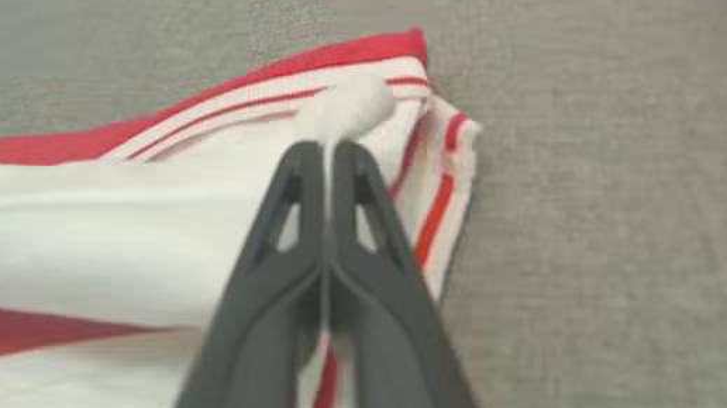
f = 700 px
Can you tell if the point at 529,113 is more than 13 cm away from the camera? Yes
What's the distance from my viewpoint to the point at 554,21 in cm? 19.5 cm
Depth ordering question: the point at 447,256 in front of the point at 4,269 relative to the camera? No
